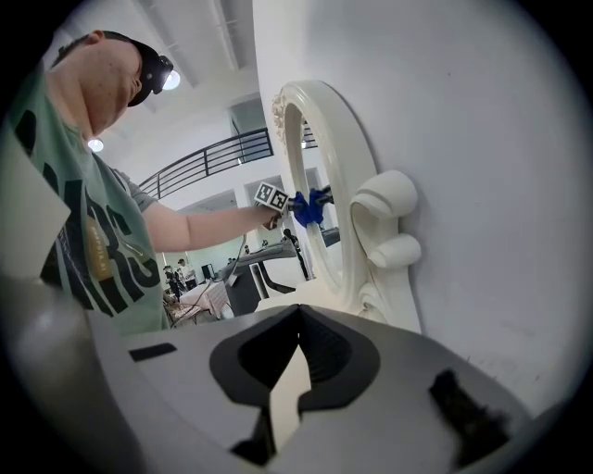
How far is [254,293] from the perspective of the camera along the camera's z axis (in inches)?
42.81

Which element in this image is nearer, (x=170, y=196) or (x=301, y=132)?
(x=301, y=132)

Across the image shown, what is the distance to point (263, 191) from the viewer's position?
1.434 feet

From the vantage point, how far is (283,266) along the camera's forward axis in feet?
3.78

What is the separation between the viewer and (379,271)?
0.448 ft

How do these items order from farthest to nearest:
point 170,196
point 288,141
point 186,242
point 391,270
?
point 170,196 > point 288,141 > point 186,242 > point 391,270

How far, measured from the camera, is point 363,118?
126 mm

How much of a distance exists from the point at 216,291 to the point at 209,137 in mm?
3705

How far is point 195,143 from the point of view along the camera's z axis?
2.81 m

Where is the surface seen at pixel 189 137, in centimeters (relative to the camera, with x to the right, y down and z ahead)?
(-294.4, -269.0, 277.7)

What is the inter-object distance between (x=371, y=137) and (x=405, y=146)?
0.161 feet

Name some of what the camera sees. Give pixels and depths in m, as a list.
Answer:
- cloth [308, 208]: 0.538 m

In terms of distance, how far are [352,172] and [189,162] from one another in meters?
4.29

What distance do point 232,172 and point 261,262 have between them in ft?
8.59

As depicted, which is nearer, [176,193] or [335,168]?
[335,168]

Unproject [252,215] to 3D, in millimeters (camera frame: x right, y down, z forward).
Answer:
(-150, -69, 452)

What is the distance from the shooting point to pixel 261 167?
9.155 feet

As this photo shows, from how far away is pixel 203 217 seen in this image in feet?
1.30
